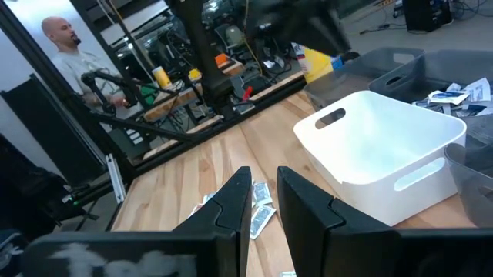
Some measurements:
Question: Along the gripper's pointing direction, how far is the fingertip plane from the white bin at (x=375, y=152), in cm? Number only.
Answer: 26.3

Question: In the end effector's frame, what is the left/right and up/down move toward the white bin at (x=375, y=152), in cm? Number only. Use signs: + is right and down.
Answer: [19.2, 10.2]

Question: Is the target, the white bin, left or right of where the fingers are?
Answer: right

